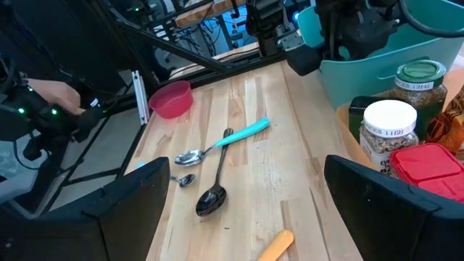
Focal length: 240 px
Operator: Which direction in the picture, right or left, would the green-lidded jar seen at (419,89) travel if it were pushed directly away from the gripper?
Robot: right
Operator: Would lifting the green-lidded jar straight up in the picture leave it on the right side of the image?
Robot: yes
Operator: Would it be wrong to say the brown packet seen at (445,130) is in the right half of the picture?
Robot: no
